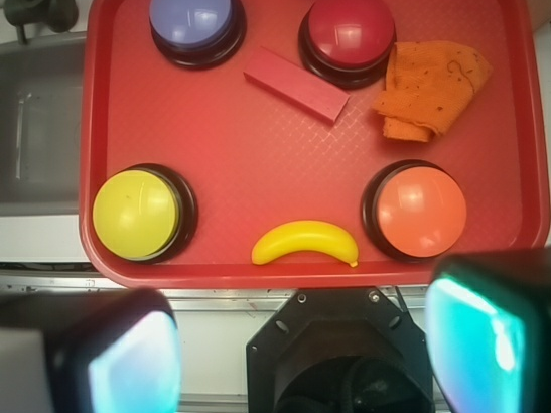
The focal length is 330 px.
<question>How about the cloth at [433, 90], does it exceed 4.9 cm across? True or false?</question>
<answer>True</answer>
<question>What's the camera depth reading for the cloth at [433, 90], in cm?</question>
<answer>28.4 cm</answer>
